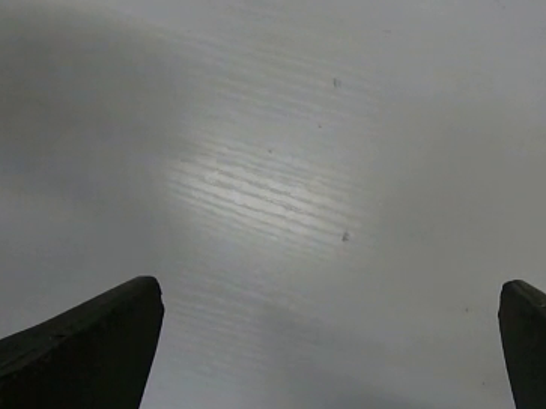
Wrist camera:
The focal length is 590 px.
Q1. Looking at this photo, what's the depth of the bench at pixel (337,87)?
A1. 23.6 cm

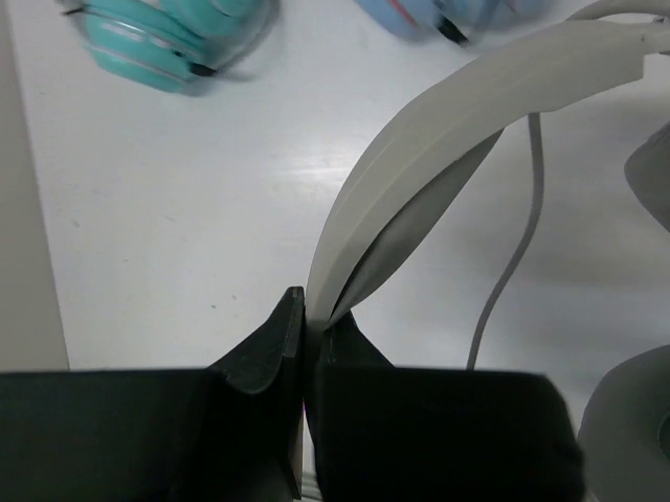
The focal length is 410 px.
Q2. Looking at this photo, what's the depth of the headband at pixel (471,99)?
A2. 8.3 cm

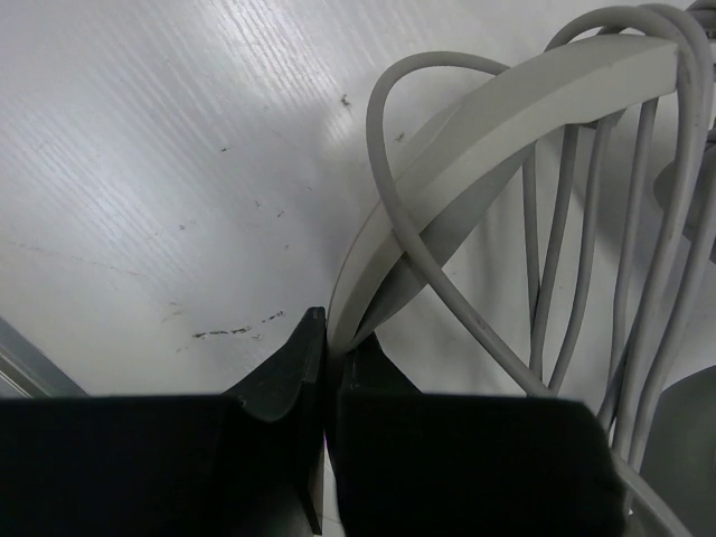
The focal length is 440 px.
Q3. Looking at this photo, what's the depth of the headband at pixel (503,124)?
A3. 8.5 cm

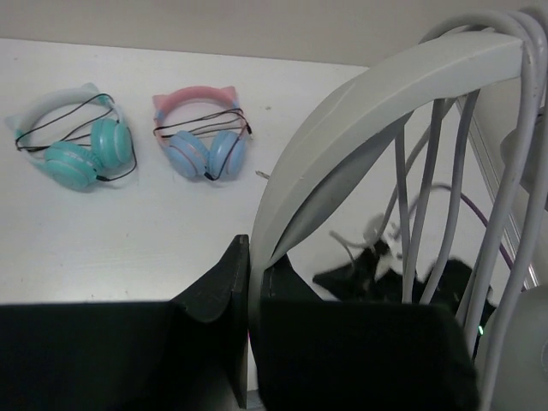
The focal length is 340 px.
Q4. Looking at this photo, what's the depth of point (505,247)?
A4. 75.5 cm

